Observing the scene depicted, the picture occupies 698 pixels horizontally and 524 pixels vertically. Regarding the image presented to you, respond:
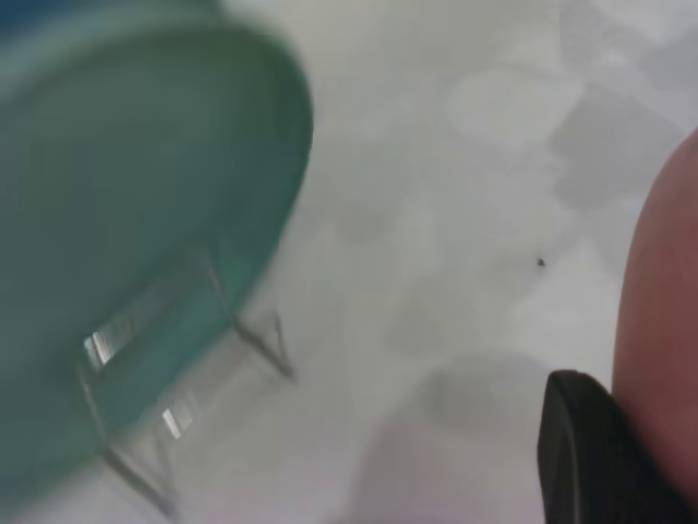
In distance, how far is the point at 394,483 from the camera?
0.331m

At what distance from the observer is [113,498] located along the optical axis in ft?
1.027

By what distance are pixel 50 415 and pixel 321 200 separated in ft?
0.606

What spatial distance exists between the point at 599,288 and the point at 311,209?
0.175 meters

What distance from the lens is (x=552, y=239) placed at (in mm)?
404

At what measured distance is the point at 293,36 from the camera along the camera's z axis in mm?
442

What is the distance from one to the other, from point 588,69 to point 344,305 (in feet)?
0.827

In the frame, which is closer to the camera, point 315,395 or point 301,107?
point 301,107

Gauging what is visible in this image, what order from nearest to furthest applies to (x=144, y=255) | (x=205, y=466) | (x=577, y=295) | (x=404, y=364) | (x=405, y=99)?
(x=144, y=255) → (x=205, y=466) → (x=404, y=364) → (x=577, y=295) → (x=405, y=99)

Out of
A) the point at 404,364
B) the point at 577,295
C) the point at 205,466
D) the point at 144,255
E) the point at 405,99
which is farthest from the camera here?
the point at 405,99

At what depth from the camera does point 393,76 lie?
0.440 meters

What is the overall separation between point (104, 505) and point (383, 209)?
215mm

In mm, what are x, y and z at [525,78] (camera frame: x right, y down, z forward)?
(114, -130, 457)

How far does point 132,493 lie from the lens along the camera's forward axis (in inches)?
12.39

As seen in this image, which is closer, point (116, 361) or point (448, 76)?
point (116, 361)

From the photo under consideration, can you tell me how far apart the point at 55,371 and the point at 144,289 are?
0.051 m

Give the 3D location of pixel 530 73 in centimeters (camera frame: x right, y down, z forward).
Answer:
(11.9, -13.4, 45.9)

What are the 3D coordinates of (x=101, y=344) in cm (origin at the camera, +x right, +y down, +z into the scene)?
(-11.6, 3.4, 30.5)

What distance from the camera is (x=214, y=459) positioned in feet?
1.068

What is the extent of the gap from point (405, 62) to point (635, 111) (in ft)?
0.526

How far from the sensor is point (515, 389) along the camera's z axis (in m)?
0.360

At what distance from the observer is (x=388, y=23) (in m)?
0.458

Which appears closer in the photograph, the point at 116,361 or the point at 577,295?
the point at 116,361
